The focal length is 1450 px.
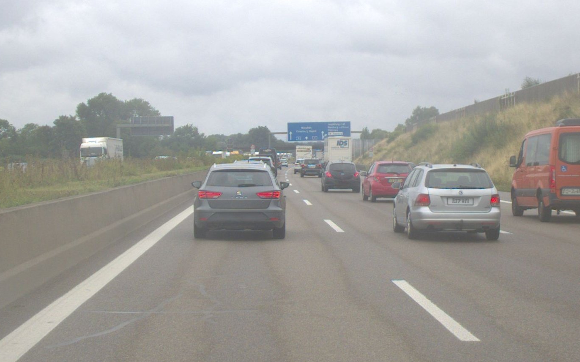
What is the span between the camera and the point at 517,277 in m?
19.3

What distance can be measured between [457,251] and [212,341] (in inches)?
504

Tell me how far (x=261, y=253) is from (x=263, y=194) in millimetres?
2245

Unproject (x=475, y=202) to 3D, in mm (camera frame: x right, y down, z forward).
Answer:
(3299, 388, 25774)

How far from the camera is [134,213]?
91.7 ft

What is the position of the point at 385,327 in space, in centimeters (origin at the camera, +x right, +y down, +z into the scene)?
(87, 133, 1327)

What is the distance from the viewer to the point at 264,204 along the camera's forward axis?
2526 centimetres

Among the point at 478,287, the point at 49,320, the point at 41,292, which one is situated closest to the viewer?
the point at 49,320

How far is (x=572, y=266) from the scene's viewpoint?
2112 centimetres

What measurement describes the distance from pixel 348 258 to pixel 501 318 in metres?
8.28

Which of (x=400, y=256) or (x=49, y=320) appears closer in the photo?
(x=49, y=320)

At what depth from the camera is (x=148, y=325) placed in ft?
43.1

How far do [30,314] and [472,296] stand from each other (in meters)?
5.20

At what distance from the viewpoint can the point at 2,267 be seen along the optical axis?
558 inches

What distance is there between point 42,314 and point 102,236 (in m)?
8.48

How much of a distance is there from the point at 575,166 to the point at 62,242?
18129mm

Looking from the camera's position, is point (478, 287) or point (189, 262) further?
point (189, 262)

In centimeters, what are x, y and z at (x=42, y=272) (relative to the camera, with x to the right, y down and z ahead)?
(-277, 102, 1614)

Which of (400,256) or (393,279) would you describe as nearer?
(393,279)

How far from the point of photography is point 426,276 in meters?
19.2

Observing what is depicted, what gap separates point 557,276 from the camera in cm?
1936

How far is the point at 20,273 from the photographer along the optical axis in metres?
15.0

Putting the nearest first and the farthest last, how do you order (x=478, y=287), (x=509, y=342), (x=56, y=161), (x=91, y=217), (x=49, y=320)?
(x=509, y=342) < (x=49, y=320) < (x=478, y=287) < (x=91, y=217) < (x=56, y=161)
